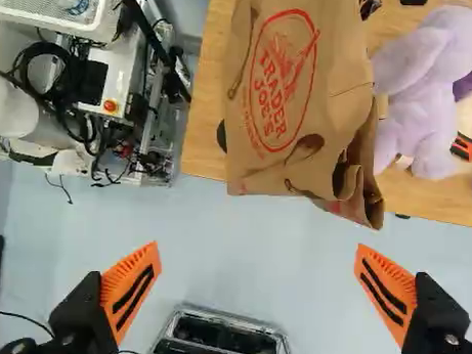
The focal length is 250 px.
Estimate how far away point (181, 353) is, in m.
0.88
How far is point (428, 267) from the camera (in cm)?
127.4
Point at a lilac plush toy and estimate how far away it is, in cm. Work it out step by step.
Position in the image: (416, 127)
Endpoints: (435, 9), (435, 178)
Apparent size = 178 - 9 = 169 px
True size: about 29.5 cm
Distance from the camera = focal length * true size / apparent size = 250 * 29.5 / 169 = 43.6 cm
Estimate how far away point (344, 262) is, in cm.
126.0
